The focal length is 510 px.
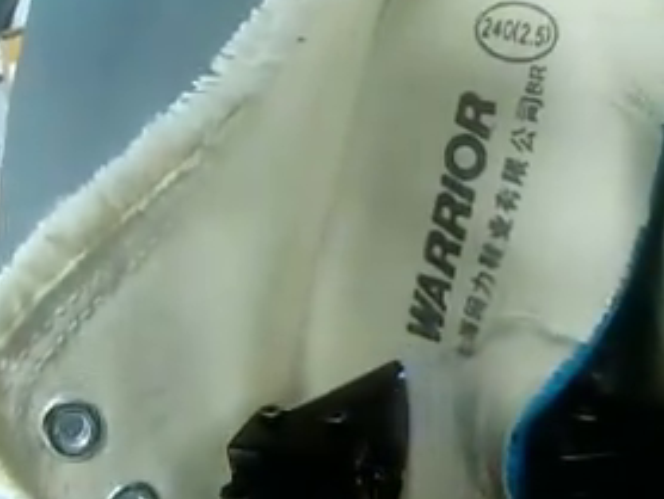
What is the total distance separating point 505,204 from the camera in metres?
0.090

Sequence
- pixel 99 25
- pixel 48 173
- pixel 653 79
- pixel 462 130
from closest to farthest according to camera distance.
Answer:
pixel 653 79 < pixel 462 130 < pixel 99 25 < pixel 48 173

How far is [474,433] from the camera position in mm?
94

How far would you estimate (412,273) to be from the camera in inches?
3.95

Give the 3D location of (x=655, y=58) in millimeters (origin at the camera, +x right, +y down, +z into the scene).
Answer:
(56, -33, 71)

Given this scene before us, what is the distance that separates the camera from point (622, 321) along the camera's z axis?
0.258 ft

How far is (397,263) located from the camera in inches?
3.99

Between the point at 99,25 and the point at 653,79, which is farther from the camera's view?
the point at 99,25

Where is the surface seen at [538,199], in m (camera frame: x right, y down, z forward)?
(0.037, -0.009, 0.086)

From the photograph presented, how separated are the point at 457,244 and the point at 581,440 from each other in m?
0.044

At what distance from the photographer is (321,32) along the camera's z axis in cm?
8.4

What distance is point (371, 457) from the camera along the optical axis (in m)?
0.082

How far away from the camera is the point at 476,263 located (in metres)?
0.094

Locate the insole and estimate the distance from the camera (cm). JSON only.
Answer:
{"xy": [445, 177], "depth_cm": 9.5}

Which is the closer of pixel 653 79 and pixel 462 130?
pixel 653 79

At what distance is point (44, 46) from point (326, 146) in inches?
12.79

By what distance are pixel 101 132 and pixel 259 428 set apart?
0.203 m

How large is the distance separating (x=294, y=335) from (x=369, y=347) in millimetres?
16
